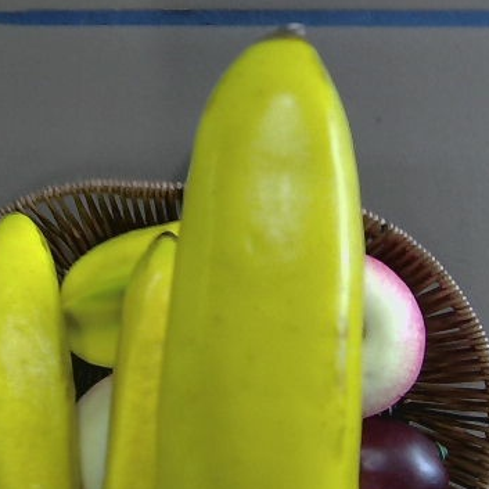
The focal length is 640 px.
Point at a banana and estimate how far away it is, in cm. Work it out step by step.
Pixel: (259, 414)
Endpoints: (169, 310), (360, 316)
Apparent size = sqrt((360 - 169)^2 + (316 - 310)^2) = 191 px
Actual size ≈ 4.1 cm
Depth = focal length * actual size / apparent size = 640 * 4.1 / 191 = 13.7 cm
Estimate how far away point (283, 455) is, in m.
0.126
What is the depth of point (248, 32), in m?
0.384
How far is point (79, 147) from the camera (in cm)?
39.1
